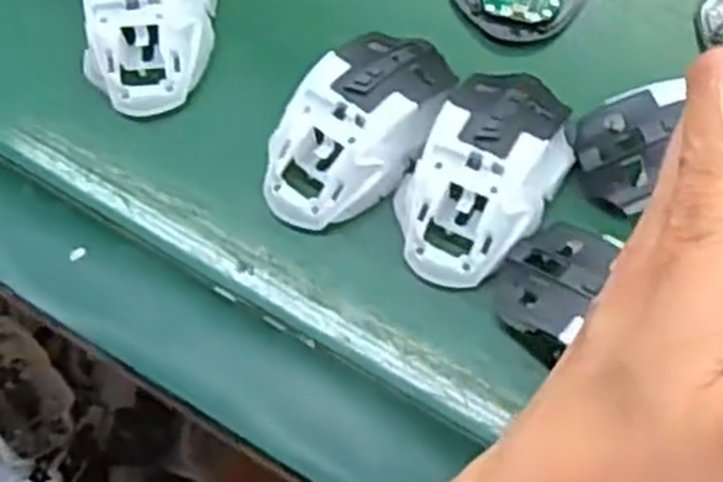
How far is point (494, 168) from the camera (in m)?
0.43
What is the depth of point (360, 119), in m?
0.45
